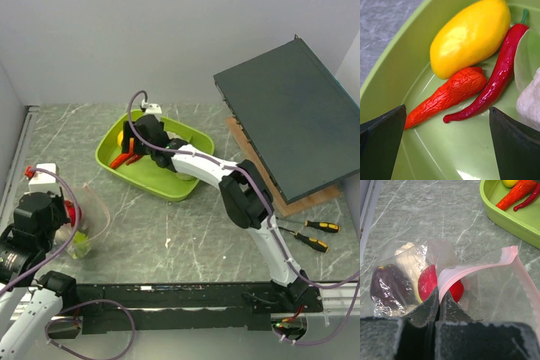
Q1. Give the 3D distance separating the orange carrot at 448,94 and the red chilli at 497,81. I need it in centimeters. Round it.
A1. 6

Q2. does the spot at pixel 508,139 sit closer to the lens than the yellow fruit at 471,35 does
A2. Yep.

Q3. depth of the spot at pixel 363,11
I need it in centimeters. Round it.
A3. 34

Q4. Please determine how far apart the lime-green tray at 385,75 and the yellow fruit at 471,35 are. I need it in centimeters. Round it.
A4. 12

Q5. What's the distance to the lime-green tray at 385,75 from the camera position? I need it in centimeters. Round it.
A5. 21

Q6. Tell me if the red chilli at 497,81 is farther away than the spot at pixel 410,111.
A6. Nope.

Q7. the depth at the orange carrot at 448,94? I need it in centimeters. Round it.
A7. 21

